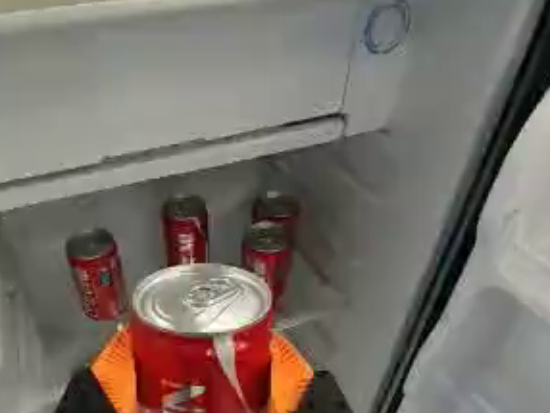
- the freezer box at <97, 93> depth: 30.1 centimeters
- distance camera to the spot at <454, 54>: 36.7 centimeters
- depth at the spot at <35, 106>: 28.5 centimeters
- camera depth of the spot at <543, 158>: 27.9 centimeters
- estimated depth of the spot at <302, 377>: 16.0 centimeters
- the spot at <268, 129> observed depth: 40.0 centimeters
